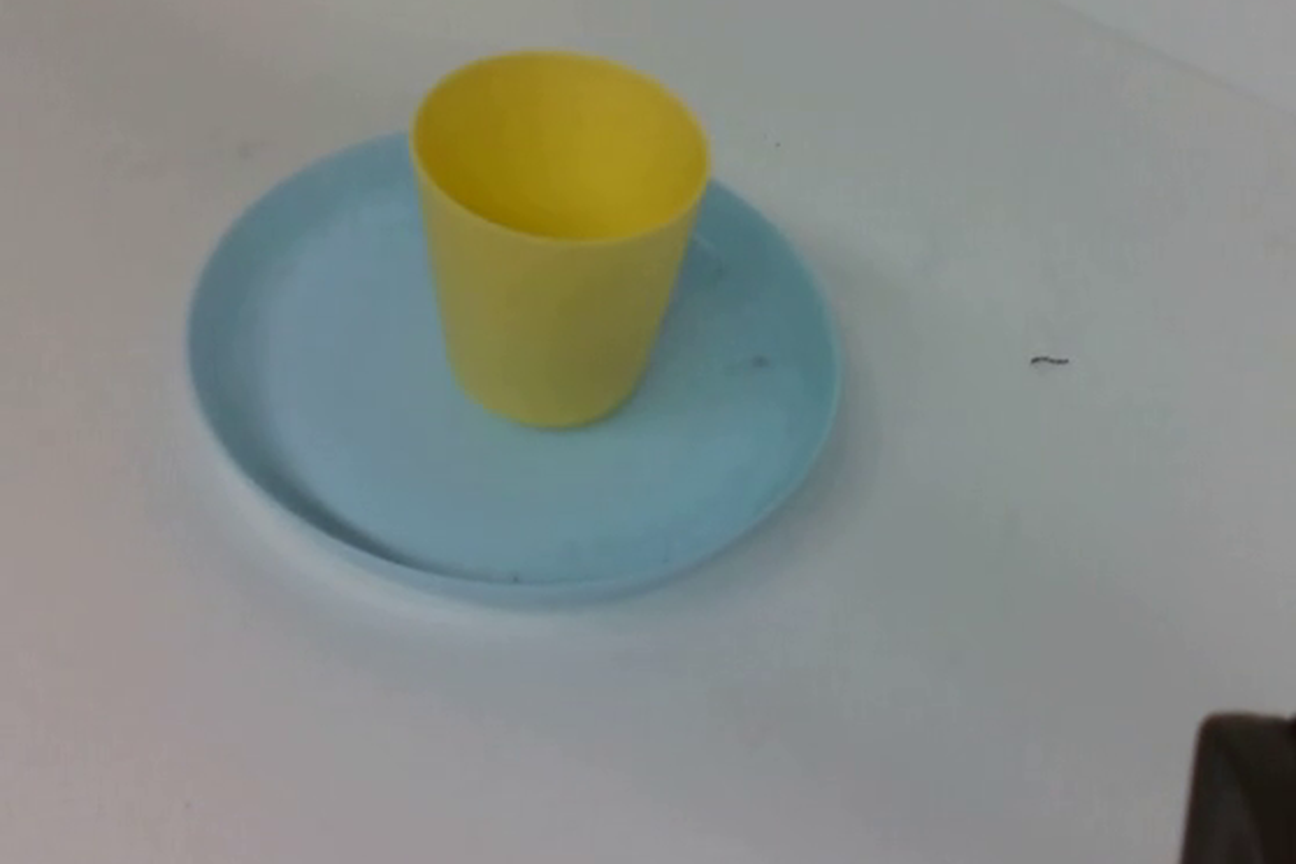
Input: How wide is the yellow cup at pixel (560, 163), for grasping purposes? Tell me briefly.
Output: It measures about 7 centimeters.
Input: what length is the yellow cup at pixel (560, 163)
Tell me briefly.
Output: That's around 10 centimeters.
